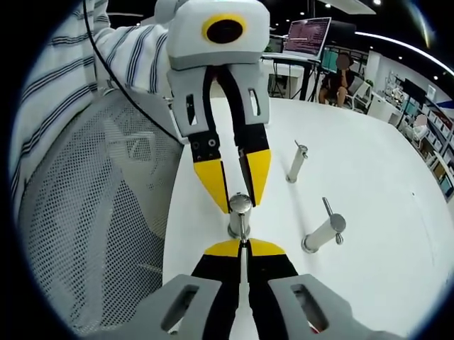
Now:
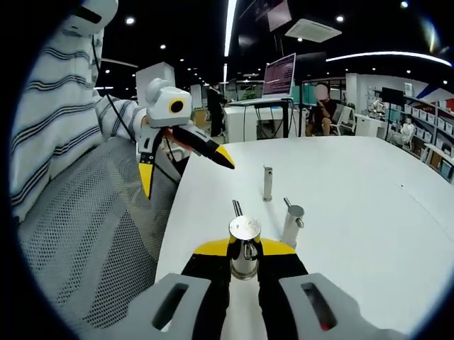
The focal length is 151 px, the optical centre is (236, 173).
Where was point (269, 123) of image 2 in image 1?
[282, 78]
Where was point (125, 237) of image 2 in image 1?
[123, 227]
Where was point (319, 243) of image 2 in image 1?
[339, 244]
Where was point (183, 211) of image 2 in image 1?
[190, 185]
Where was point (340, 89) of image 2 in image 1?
[360, 63]
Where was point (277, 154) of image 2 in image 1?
[298, 119]
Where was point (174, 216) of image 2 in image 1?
[180, 192]
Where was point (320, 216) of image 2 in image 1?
[343, 211]
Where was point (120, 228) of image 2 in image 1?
[116, 217]
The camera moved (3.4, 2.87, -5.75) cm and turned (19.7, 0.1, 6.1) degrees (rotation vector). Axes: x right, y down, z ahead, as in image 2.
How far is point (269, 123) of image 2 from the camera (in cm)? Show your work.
Match in image 1: (282, 78)
Lens distortion: too large to triangulate
Depth ≈ 229.2 cm
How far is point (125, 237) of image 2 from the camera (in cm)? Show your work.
Match in image 1: (123, 227)
Lens distortion: too large to triangulate
Depth ≈ 16.3 cm
